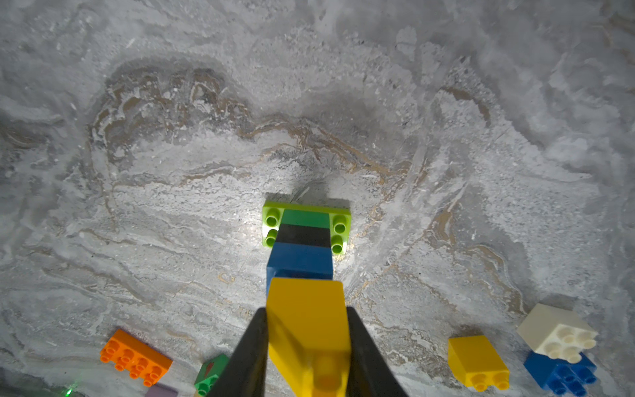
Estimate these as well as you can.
Along the optical axis, what's the offset from the yellow brick at (x=305, y=295) to the spot at (x=413, y=196)? No need to be exact. 7 centimeters
Along the optical axis, what's the offset from the spot at (x=433, y=49) to the spot at (x=407, y=380)? No need to be exact. 10 centimeters
Along the optical axis, what's the offset from the spot at (x=364, y=43) to the spot at (x=241, y=267)? No need to be exact. 6 centimeters
Along the optical axis, what's the offset from the spot at (x=369, y=349) to the tower at (x=299, y=257)? No need to be exact. 4 centimeters
